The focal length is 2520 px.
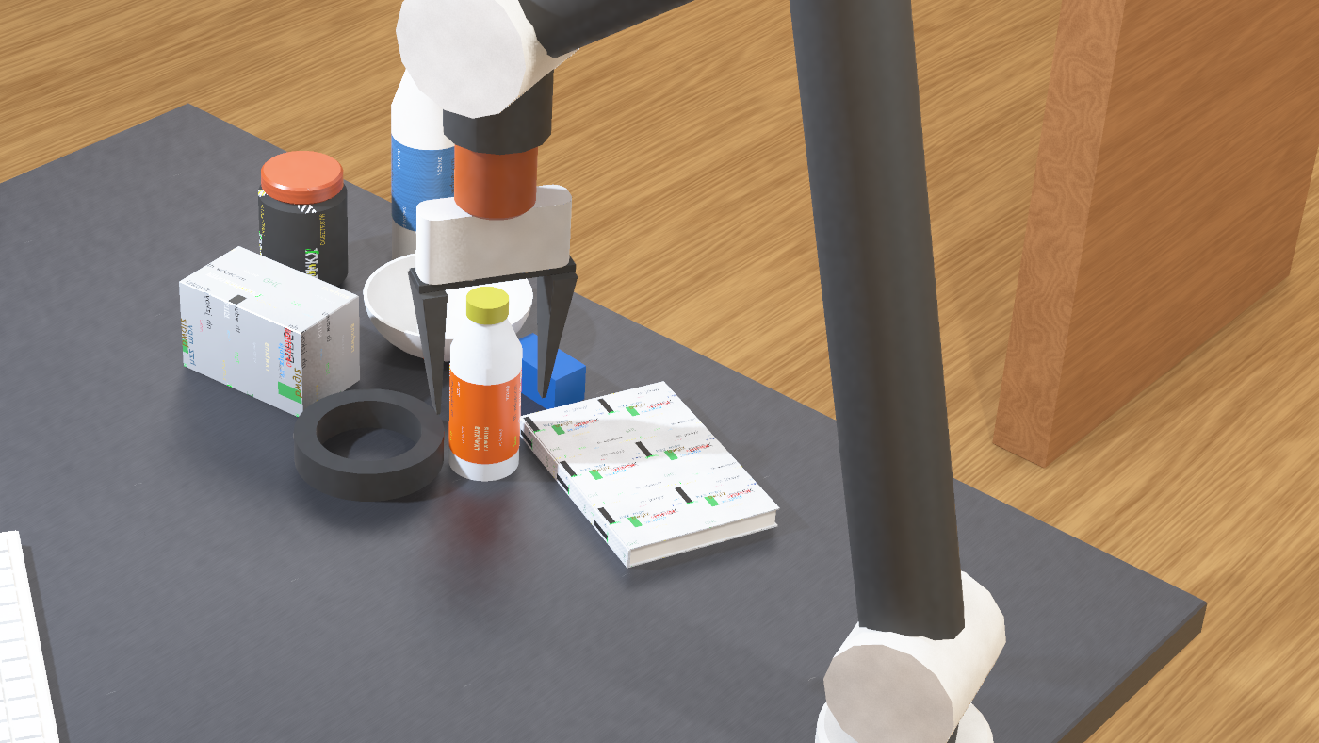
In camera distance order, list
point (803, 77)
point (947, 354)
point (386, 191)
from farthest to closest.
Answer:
point (386, 191), point (947, 354), point (803, 77)

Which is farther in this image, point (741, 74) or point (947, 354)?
point (741, 74)

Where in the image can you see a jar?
(304, 214)

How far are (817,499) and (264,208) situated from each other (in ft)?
1.640

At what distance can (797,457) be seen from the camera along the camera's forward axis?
1.855 m

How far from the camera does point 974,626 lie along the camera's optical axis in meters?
1.510

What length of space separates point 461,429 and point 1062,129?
127.7cm

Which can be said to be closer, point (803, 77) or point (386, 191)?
point (803, 77)

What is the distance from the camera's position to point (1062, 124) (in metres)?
2.869

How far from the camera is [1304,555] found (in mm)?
2977

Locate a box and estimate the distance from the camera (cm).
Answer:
(269, 330), 183.5 cm

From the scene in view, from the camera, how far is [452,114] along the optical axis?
4.754 ft

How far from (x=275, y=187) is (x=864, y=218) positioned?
0.724 m

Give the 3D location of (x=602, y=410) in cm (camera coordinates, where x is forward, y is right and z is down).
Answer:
(186.3, -4.2, 2.9)

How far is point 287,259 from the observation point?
197.8 centimetres

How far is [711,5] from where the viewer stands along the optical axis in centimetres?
416.1

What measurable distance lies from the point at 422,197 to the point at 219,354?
22.4 centimetres

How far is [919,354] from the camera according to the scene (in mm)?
1399

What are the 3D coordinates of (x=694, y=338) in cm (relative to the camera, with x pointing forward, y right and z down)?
(330.0, 4.6, -4.3)
